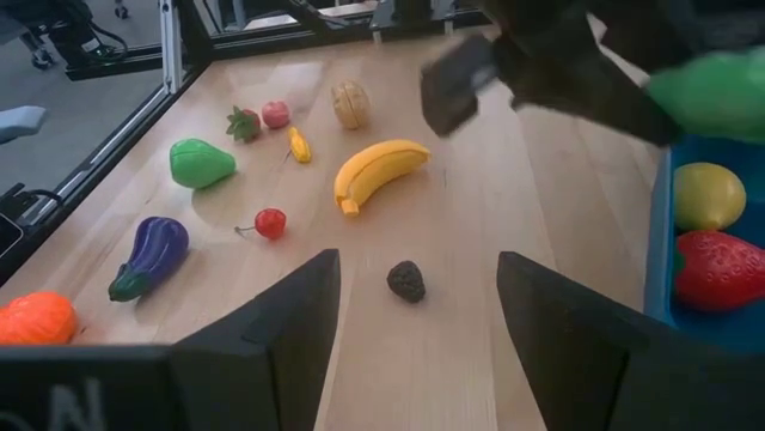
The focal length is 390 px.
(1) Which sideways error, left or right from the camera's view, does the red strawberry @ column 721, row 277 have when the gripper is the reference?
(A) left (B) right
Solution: B
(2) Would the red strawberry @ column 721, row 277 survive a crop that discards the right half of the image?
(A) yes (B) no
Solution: B
